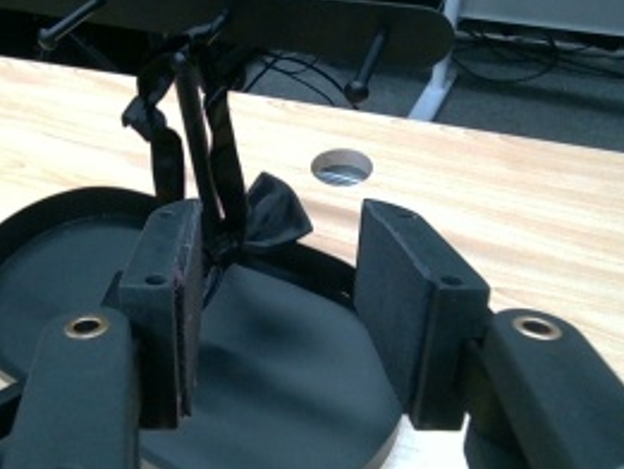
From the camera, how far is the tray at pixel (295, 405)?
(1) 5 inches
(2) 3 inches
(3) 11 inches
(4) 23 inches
3
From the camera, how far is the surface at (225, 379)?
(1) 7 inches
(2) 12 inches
2
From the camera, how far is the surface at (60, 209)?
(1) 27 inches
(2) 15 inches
2
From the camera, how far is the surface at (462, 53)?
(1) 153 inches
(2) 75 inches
2
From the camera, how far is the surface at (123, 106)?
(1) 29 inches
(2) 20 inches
2
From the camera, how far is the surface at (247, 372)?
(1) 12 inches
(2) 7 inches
1
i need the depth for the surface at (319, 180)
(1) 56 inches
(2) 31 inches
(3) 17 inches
3
